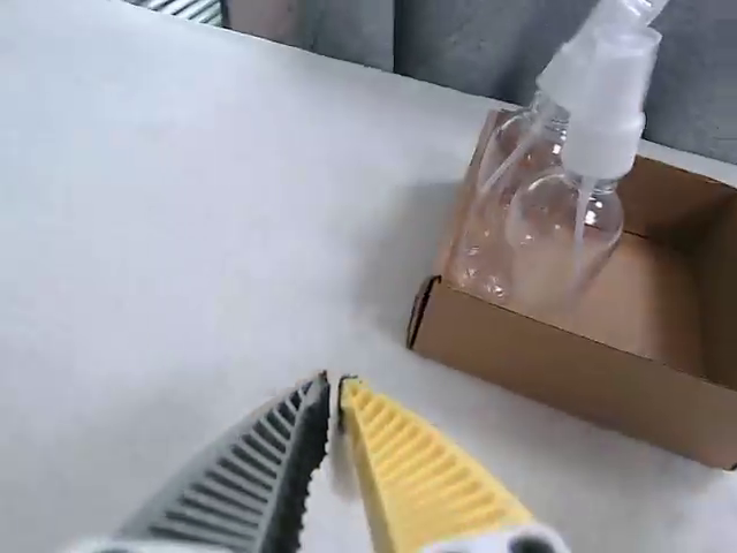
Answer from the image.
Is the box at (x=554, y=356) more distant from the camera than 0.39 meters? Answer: no
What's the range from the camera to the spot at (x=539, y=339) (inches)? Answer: The camera is 8.9 inches from the spot at (x=539, y=339).
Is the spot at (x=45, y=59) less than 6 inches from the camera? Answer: no
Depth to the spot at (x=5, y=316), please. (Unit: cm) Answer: Looks like 24.1 centimeters.
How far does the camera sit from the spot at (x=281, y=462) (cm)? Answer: The depth is 9.6 centimeters.
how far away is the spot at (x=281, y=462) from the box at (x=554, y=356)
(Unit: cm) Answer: About 16.6 centimeters apart.
